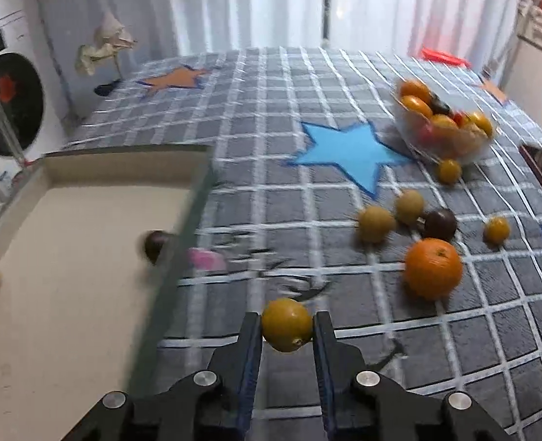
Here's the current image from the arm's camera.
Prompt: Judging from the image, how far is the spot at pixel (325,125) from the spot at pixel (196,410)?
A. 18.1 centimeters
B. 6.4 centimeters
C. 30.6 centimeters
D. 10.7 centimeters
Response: C. 30.6 centimeters

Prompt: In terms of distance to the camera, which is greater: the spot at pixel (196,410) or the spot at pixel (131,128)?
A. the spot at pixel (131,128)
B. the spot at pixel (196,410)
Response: A. the spot at pixel (131,128)

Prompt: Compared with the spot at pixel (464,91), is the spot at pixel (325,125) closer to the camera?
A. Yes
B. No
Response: A. Yes

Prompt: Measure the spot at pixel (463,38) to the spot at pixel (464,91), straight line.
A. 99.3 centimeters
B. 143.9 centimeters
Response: B. 143.9 centimeters

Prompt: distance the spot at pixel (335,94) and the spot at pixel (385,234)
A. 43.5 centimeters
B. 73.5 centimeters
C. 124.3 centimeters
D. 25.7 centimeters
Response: D. 25.7 centimeters

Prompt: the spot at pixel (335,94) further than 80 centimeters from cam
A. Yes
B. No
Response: B. No

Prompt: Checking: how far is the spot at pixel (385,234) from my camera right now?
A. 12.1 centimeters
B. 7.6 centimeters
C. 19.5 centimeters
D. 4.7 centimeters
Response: C. 19.5 centimeters

